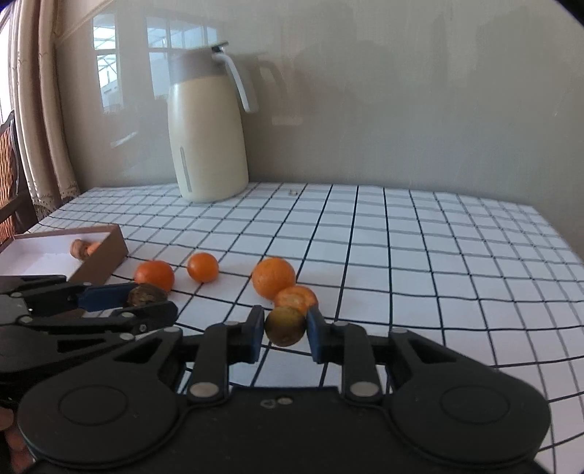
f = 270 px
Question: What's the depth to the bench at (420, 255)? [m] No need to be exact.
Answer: 0.29 m.

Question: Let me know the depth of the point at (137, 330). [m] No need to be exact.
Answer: 0.14 m.

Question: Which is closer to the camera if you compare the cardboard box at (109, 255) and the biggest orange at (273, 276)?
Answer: The biggest orange.

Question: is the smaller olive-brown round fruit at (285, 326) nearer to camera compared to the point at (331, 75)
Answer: Yes.

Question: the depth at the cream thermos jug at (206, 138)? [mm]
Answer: 403 mm.

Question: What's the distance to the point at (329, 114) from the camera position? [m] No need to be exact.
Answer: 0.44 m.

